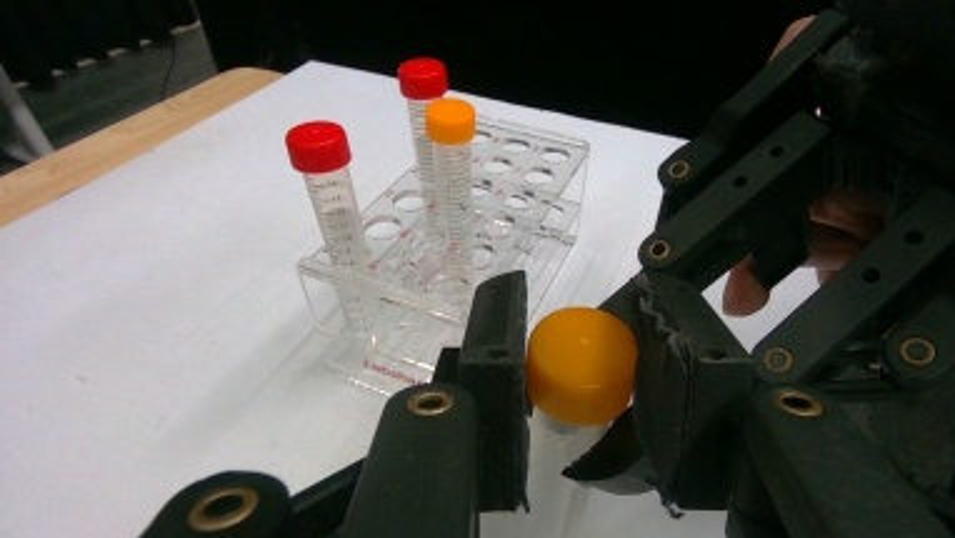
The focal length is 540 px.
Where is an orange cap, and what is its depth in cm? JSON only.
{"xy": [581, 369], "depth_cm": 8.5}
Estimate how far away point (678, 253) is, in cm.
12.6
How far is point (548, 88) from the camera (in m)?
0.956
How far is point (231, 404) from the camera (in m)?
0.258
